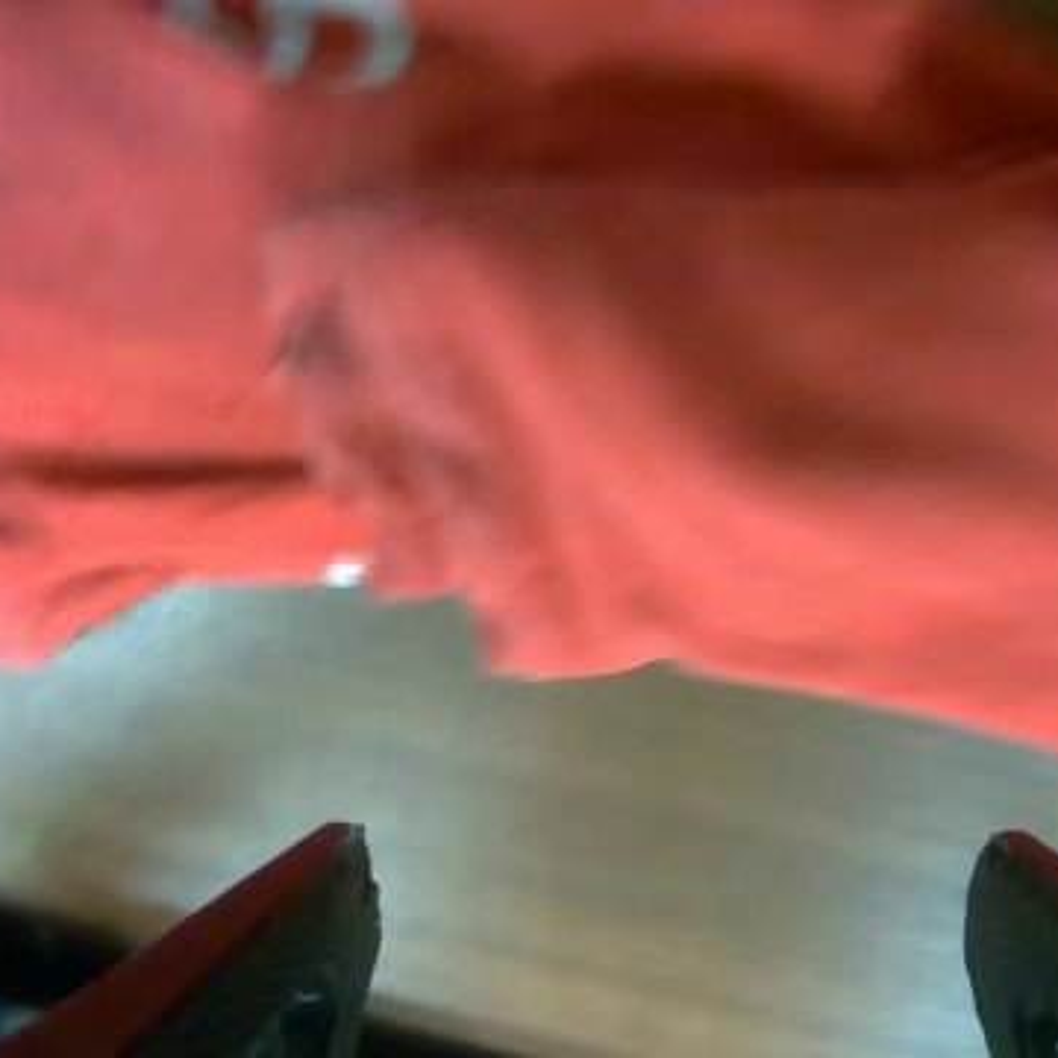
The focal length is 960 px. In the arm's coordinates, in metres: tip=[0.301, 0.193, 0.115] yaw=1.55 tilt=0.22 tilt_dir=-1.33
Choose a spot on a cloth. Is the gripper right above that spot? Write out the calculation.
Cloth: pixel (800, 336)
Where the gripper would land: (784, 470)
Offset right in the image ≈ 0.001 m
Offset up in the image ≈ 0.024 m
Image right, in the arm's axes = (cos(yaw), sin(yaw)) = (cos(1.55), sin(1.55)) = (0.021, 1.000)
Image up, in the arm's axes = (-sin(yaw), cos(yaw)) = (-1.000, 0.021)
Move = offset right × image right + offset up × image up = 0.001 × (0.021, 1.000) + 0.024 × (-1.000, 0.021) = (-0.024, 0.002) m
Target = tip + move = (0.301, 0.193) + (-0.024, 0.002) = (0.277, 0.195) m
Length of the move = √((-0.024)² + 0.002²) = 0.024 m
Lined up (within 0.02 m)? 0.024 ≥ 0.02, so no
